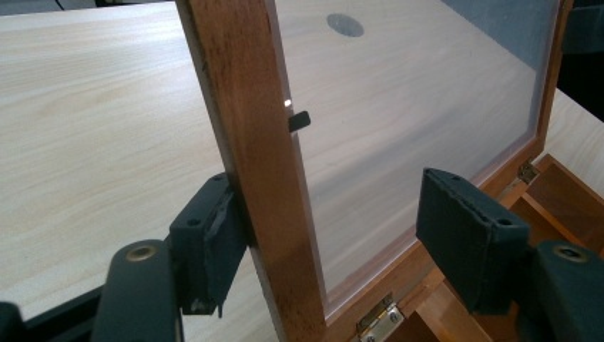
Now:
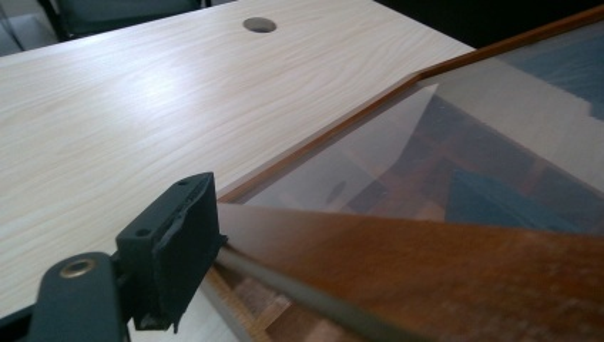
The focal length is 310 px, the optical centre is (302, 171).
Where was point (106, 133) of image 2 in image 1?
[169, 147]
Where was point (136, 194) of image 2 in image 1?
hidden
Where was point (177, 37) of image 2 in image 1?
hidden
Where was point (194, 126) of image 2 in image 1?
hidden
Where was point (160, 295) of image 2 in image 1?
on the gripper
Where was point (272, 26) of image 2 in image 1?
[360, 29]
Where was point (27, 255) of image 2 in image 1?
hidden
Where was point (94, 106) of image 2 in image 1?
[155, 104]
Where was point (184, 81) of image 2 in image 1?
hidden
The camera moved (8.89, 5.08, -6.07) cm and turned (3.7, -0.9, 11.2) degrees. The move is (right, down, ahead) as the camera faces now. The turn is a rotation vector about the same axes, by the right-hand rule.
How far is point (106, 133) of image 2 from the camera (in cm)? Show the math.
Match in image 1: (169, 147)
Lens distortion: small
Without the rotation = (169, 147) rotated by (-3.7, 0.9, -11.2) degrees = (175, 193)
Shift in x = 175 - 106 = 69 px
Pixels from centre = 175 - 302 = -127 px
Depth = (focal length * move right - pixels from centre * move ahead) / shift = (310 * 8.89 - (-127) * (-6.07)) / 69 = (2755.9 - 770.89) / 69 = 1985.01 / 69 = 28.8 cm
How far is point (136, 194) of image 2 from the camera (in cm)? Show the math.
Match in image 1: hidden, so can't triangulate
Depth by eye ≈ 24.6 cm
